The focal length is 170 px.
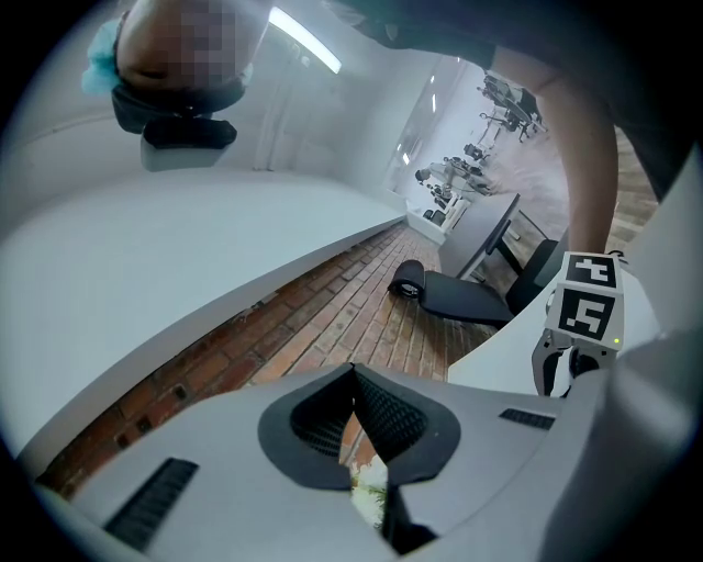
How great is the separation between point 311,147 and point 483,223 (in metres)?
2.244

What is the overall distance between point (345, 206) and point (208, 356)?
121.4cm

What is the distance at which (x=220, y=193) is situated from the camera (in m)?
0.641

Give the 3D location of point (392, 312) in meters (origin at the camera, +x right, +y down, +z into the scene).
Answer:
(0.179, 0.130, 0.700)

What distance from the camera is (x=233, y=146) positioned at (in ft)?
3.573

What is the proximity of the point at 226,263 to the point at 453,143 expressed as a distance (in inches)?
218.07

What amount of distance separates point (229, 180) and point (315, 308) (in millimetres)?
1025

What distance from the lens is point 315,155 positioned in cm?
201.1

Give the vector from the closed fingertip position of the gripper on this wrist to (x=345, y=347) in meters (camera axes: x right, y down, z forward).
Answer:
(-0.027, 0.150, 0.385)

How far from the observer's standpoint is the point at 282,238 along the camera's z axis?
0.545 metres

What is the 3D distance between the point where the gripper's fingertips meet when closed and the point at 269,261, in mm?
418

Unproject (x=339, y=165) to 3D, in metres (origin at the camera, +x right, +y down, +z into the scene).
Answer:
(-0.190, -1.941, 2.407)

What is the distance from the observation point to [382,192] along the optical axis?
2.416 m

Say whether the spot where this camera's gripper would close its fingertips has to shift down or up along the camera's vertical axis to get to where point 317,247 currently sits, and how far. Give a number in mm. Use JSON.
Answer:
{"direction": "up", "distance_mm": 181}

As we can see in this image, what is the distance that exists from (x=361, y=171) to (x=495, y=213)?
7.223 ft

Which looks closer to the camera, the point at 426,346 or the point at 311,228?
the point at 426,346

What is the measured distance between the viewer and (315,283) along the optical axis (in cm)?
65.6

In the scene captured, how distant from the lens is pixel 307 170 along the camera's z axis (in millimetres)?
2057

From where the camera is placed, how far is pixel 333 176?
2526 mm

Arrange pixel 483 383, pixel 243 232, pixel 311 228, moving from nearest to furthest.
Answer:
pixel 483 383 < pixel 243 232 < pixel 311 228

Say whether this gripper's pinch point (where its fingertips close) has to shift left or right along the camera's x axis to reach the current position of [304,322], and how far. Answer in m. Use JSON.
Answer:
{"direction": "left", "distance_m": 0.156}

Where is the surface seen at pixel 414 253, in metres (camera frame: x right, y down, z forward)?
(0.568, -0.264, 1.425)

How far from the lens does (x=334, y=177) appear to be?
8.275 feet

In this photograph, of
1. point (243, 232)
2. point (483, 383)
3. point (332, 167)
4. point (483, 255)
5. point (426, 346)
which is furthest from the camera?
point (332, 167)

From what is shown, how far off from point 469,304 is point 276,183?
1414mm

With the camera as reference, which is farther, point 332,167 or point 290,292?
point 332,167

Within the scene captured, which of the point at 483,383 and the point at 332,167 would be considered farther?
the point at 332,167
